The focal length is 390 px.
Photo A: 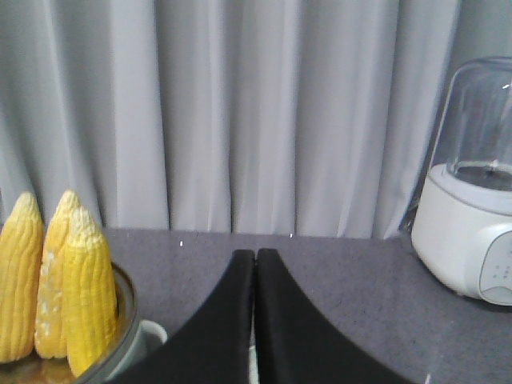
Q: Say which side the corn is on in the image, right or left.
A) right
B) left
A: B
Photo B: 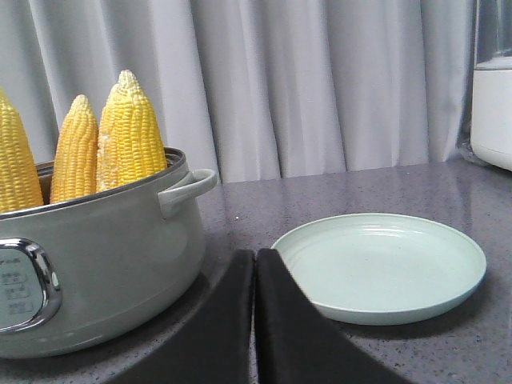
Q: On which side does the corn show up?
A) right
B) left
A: B
